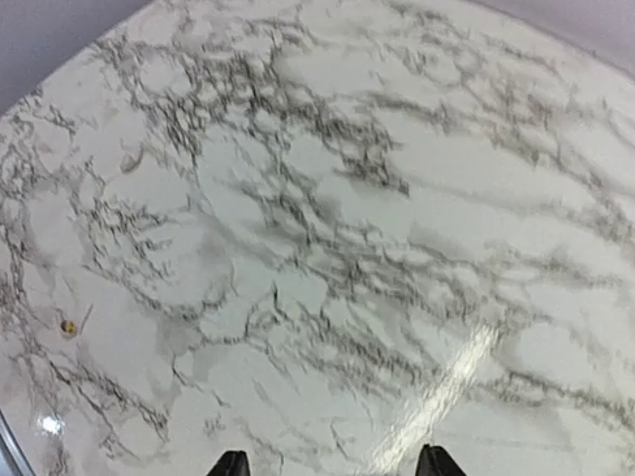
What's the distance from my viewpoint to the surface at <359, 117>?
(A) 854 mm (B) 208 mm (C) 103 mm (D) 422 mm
D
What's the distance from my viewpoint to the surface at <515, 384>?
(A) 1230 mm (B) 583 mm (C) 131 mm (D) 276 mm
D
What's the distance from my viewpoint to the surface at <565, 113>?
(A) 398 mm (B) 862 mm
A
